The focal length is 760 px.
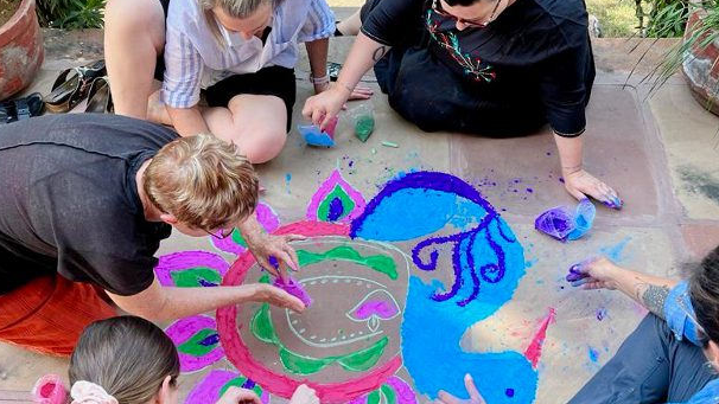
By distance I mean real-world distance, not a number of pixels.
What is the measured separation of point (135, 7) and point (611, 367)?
1855 millimetres

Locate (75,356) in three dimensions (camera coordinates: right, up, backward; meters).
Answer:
(-0.67, -0.37, -1.80)

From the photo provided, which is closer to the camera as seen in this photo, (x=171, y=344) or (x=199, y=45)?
(x=171, y=344)

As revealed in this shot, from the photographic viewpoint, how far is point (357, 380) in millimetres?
2310

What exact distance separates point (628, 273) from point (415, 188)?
35.3 inches

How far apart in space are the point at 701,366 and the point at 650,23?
226 centimetres

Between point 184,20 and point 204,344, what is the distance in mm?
1057

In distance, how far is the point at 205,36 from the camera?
2.53 metres

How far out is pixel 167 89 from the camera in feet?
8.74

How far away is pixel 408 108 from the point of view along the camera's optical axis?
3004 mm

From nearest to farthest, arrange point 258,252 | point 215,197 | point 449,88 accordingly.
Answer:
1. point 215,197
2. point 258,252
3. point 449,88

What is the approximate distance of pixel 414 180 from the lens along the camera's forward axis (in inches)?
113

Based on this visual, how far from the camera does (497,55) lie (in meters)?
2.61

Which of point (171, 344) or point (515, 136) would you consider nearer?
point (171, 344)

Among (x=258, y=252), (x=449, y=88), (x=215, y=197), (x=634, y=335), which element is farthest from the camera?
(x=449, y=88)

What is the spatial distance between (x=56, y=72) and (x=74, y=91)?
0.30 metres

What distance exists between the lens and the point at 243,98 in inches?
113

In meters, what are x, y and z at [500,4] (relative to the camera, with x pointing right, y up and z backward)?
(0.42, 0.59, -2.24)

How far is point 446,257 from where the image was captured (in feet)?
8.56

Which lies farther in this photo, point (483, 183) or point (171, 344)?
point (483, 183)

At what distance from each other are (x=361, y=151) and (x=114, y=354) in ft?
4.77

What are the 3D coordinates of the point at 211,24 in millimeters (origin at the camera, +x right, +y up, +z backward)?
(-498, 600, -2526)

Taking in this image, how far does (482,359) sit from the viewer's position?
234cm
